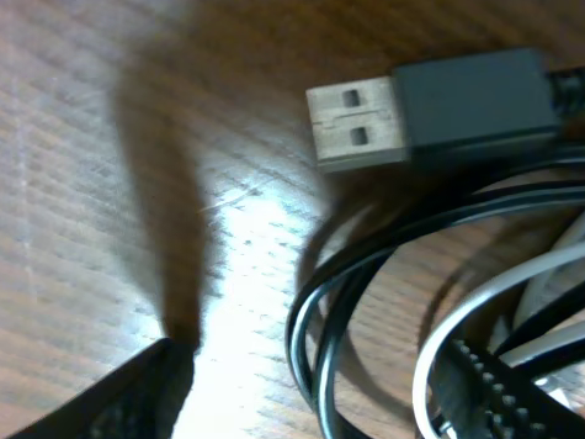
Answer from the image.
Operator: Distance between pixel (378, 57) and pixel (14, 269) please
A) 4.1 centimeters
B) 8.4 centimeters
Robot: B
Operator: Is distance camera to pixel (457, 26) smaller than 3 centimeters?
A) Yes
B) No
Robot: B
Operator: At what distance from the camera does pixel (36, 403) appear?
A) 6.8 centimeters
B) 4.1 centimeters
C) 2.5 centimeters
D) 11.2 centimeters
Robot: D
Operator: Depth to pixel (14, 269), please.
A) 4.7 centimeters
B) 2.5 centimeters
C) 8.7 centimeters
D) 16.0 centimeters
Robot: C
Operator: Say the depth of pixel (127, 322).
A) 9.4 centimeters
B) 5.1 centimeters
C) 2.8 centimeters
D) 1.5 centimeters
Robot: A
